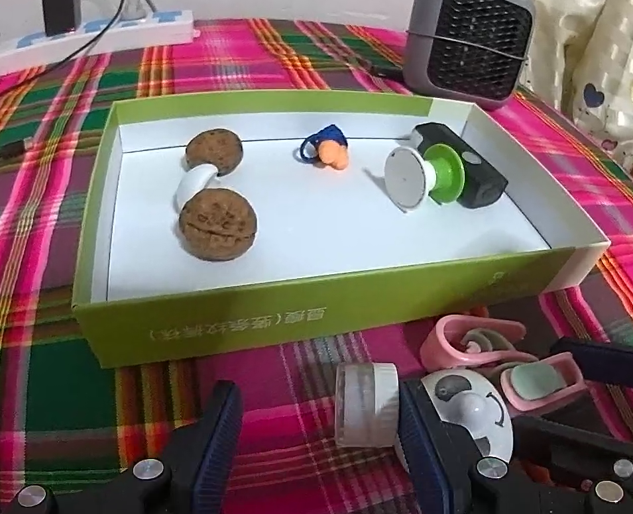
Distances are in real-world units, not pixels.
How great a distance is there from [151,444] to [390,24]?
67.1 centimetres

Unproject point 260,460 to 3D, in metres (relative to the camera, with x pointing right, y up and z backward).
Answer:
(-0.018, -0.064, -0.117)

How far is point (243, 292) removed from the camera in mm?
117

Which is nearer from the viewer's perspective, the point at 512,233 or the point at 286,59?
the point at 512,233

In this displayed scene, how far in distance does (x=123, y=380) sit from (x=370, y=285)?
0.301 feet

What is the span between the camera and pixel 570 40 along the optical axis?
588 mm

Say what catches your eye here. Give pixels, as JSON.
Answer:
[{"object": "white ring", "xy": [193, 184]}]

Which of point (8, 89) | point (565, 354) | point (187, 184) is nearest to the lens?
point (565, 354)

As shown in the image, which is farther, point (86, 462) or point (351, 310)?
point (351, 310)

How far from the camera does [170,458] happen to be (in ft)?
0.26

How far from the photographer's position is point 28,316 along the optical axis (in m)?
0.14

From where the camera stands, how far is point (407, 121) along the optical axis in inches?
10.27

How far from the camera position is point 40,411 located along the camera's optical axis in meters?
0.11

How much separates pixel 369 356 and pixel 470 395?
4.5 cm

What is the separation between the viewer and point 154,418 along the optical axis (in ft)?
0.39

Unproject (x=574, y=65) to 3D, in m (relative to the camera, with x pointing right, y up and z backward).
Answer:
(0.500, 0.385, -0.618)

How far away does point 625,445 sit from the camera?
9.1 cm

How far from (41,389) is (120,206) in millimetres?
99
